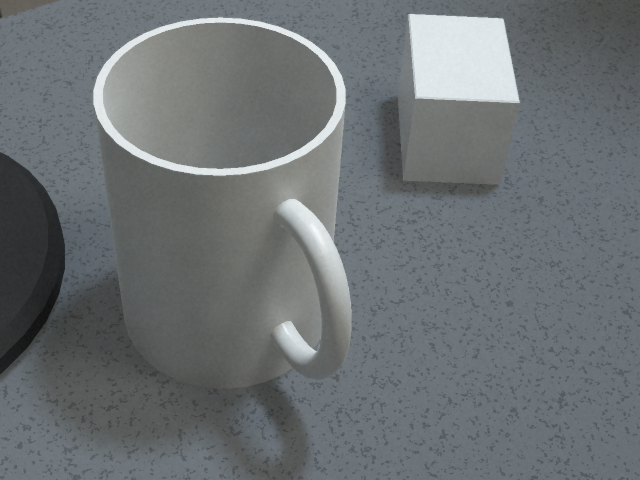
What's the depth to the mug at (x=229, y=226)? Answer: 33 cm.
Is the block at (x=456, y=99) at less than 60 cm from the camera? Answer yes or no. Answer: Yes.
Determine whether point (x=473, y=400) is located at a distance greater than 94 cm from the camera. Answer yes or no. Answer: No.
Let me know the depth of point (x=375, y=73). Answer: 53 cm.
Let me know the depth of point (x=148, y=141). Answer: 39 cm.
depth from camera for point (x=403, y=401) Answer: 39 cm.
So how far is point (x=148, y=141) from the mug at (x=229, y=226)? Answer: 8 cm.
